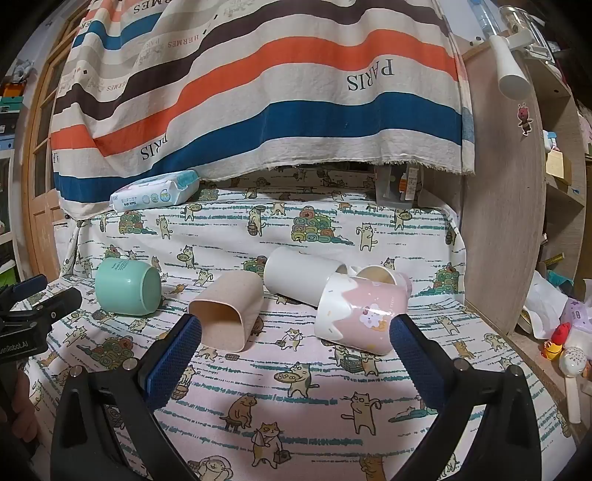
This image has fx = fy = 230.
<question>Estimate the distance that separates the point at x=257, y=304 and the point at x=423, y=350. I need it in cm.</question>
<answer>~23.7 cm</answer>
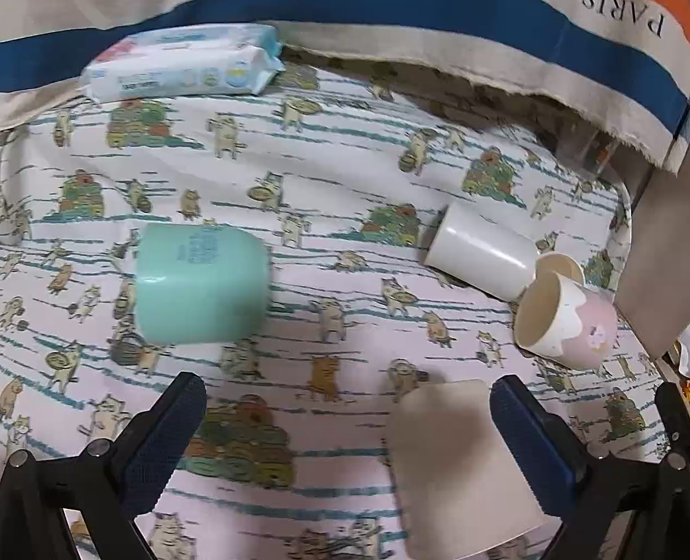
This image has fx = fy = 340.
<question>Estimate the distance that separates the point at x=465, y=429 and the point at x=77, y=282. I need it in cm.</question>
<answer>~36.1 cm</answer>
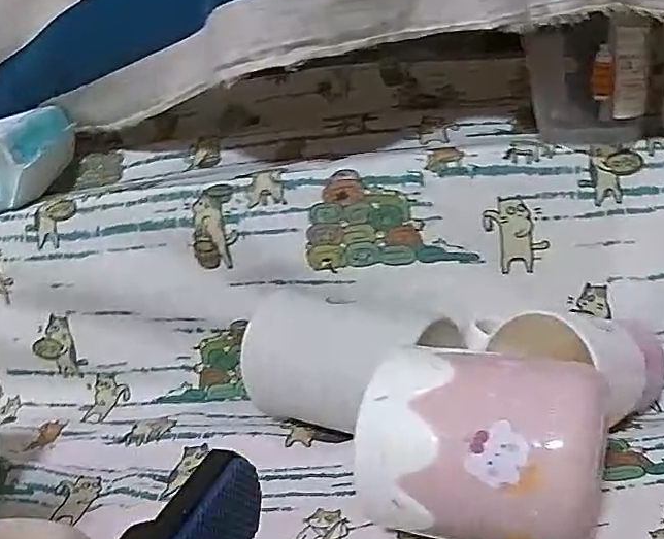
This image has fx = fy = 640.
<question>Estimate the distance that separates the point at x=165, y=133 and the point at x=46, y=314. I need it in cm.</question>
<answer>~20.0 cm</answer>
